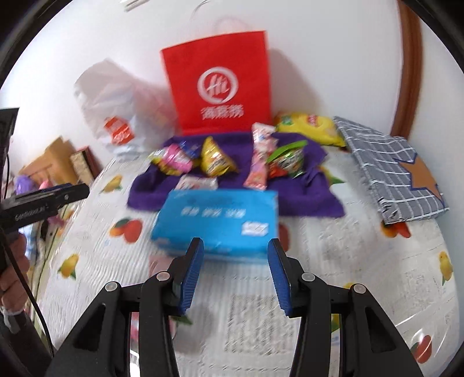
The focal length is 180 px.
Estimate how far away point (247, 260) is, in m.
0.212
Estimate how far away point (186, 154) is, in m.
0.332
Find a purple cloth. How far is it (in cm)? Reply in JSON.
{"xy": [310, 198], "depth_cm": 24.6}
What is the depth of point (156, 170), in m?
0.346
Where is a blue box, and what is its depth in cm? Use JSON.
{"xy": [235, 224], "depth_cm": 20.2}
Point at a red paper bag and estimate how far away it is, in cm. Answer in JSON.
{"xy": [218, 76], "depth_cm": 31.5}
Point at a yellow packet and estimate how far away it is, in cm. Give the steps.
Pixel: (216, 162)
Edges: (203, 171), (223, 153)
Apparent size = √((223 - 203)² + (171 - 153)²) = 27 px
True size ≈ 5.2 cm
Depth = focal length × true size / apparent size = 180 × 5.2 / 27 = 34.7 cm
